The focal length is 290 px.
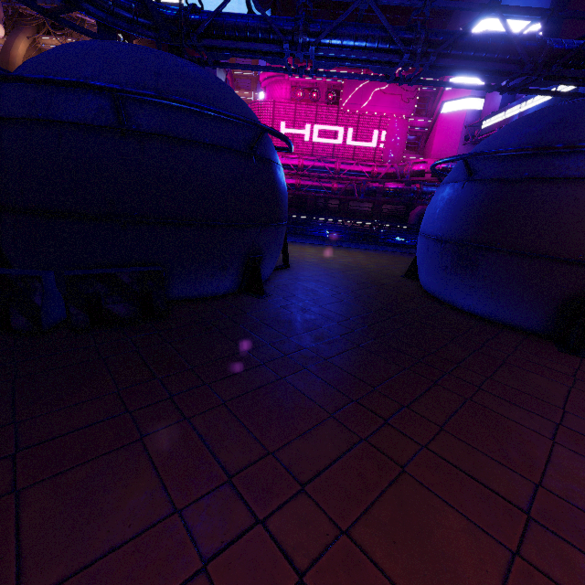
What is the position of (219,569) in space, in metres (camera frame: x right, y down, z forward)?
(-0.47, 1.78, 1.88)

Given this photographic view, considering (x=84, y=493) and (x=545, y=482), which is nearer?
(x=84, y=493)

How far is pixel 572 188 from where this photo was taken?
561 cm

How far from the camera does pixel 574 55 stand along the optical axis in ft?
39.2

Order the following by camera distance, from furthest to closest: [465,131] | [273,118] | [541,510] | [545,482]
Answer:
[273,118], [465,131], [545,482], [541,510]

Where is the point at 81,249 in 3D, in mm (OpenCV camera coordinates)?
(-3869, -780, 5371)

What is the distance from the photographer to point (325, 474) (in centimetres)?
261

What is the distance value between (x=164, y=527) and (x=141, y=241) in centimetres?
473

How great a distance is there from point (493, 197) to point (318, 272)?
5.37 m

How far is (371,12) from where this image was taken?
139 ft

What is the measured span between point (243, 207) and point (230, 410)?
4.49 m

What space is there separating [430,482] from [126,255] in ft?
18.9

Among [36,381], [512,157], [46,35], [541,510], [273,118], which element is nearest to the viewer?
[541,510]

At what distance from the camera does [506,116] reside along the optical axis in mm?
27141

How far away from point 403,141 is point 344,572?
46.0 m

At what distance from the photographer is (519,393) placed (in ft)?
13.6

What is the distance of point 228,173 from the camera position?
6031mm

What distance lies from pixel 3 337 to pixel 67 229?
2.02 meters

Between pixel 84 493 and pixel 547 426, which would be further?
pixel 547 426

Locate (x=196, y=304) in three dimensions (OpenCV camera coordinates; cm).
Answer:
(-207, 26, 628)

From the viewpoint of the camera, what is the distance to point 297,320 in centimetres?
597

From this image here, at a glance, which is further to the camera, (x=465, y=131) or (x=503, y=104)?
(x=465, y=131)

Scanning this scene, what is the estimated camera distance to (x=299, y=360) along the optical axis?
4.46 meters
